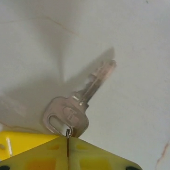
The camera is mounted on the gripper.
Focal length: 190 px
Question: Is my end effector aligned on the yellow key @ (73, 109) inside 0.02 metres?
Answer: yep

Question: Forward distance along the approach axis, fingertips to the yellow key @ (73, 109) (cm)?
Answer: Projected onto the approach axis, the distance from the fingertips to the yellow key @ (73, 109) comes to 2.0 centimetres.

